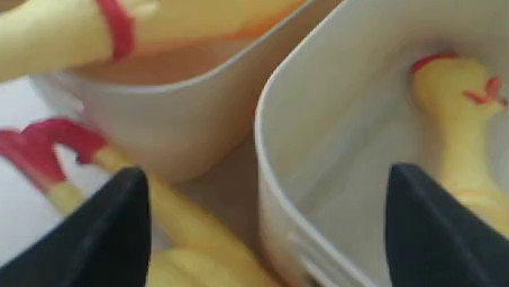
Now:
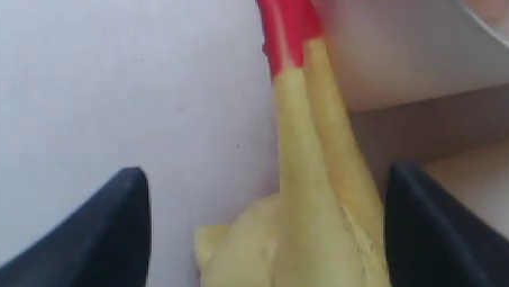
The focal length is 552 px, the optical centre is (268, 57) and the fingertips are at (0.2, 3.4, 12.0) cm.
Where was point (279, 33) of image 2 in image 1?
[31, 171]
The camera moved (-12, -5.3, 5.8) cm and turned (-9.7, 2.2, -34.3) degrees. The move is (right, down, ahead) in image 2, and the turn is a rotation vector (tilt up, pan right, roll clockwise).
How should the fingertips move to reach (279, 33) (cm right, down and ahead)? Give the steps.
In image 1: (31, 171)
Lens distortion: small
With the camera's turn undone = (31, 171) rotated by (9.7, -2.2, 34.3) degrees = (10, -79)
Disparity in x = 10 - 279 = -269 px
Pixels from centre = 10 - 268 = -258 px
Depth = (focal length * move right - pixels from centre * move ahead) / disparity = (552 * (-12) - (-258) * 5.8) / (-269) = (-6624 - (-1496.4)) / (-269) = -5127.6 / (-269) = 19.1 cm
Right of the camera = (x - centre x) * depth / focal length = (279 - 268) * 19.1 / 552 = 0.4 cm
Down from the camera = (y - centre y) * depth / focal length = (33 - 57) * 19.1 / 552 = -0.8 cm
Offset = (right, down, depth) - fingertips = (0.4, -0.8, 19.1) - (0.2, 3.4, 12.0) = (0.2, -4.2, 7.1) cm
If I closed now, would that point be between the fingertips? no
